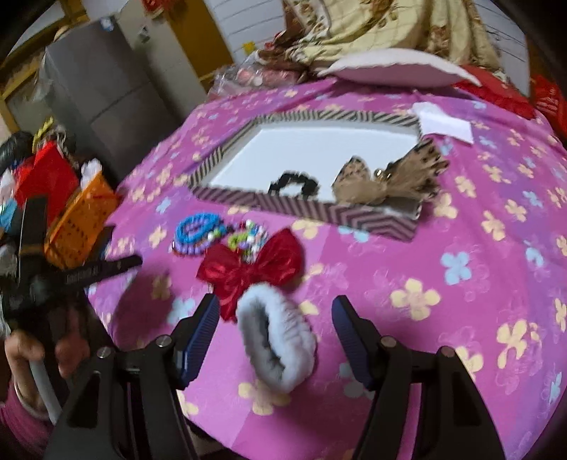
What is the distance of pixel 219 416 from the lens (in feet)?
0.474

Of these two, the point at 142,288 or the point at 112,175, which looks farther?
the point at 112,175

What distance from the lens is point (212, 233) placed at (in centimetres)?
27.1

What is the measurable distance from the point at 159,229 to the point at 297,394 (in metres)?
0.328

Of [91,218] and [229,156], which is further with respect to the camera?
[91,218]

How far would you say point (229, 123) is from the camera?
0.562 metres

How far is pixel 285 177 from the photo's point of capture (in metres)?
0.283

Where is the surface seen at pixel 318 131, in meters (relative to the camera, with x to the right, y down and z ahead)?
(0.082, -0.203, 0.357)

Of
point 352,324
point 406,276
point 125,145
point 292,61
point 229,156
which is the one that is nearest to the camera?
point 352,324

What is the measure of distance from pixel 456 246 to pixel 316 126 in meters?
0.320

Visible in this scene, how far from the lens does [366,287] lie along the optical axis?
178 mm

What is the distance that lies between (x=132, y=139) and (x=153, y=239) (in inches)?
46.09

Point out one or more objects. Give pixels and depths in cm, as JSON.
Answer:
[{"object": "black scrunchie", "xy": [294, 184], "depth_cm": 28.6}, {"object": "fluffy white scrunchie", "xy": [276, 340], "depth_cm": 13.7}, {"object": "red bow", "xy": [248, 265], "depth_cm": 20.4}, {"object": "striped box", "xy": [284, 203], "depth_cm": 24.0}, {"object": "pink flowered cloth", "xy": [443, 318], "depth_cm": 13.3}, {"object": "leopard-print bow", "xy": [386, 180], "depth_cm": 19.4}]

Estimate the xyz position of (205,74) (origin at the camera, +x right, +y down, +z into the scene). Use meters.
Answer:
(-0.463, -1.142, 1.099)

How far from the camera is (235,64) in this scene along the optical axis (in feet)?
3.245

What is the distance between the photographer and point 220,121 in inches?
23.58

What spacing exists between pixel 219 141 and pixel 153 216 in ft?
0.721

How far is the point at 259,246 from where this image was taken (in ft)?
0.770
